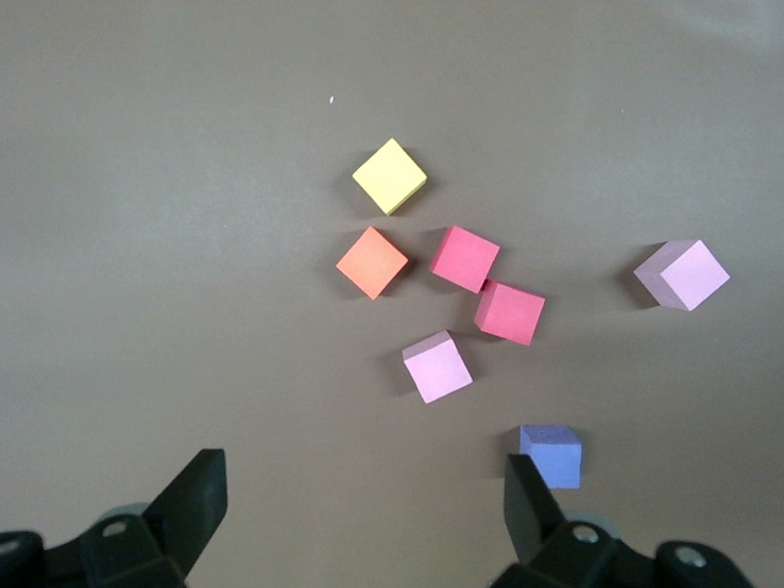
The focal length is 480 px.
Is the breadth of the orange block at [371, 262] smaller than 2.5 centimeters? no
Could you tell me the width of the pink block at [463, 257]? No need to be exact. 6 centimeters
